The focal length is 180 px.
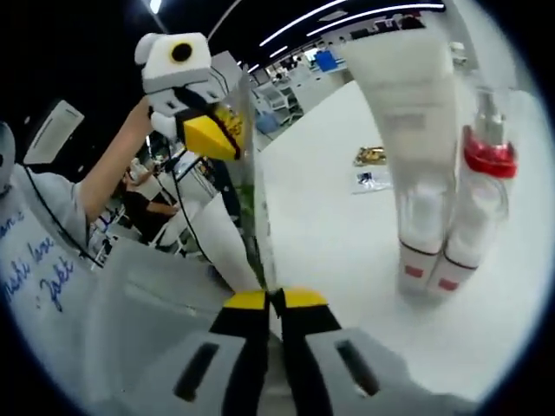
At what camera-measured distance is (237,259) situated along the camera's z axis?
27.7 cm

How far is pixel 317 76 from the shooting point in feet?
6.991

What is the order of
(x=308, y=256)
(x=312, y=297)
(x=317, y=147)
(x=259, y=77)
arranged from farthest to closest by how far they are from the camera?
1. (x=259, y=77)
2. (x=317, y=147)
3. (x=308, y=256)
4. (x=312, y=297)

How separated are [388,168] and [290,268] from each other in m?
0.211

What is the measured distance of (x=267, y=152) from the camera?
0.557 meters

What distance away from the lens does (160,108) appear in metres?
0.121

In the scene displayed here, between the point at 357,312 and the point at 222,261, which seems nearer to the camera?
the point at 357,312

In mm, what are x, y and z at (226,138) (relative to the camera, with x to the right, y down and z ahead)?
(-35, -49, 119)

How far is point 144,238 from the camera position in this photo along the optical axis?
1264 mm

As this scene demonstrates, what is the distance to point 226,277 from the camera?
259mm

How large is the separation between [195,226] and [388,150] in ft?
1.526

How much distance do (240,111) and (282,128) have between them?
3430 millimetres

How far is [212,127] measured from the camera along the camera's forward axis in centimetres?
11.9

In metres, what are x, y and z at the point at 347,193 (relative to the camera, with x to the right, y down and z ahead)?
(0.104, -0.019, 0.256)

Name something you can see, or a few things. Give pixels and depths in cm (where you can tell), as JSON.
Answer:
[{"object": "sachet", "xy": [253, 208]}, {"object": "tube", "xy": [416, 147], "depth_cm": 7.0}]

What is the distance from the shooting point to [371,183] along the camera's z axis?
244mm

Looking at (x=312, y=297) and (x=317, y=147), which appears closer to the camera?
(x=312, y=297)

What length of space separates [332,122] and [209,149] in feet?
1.556
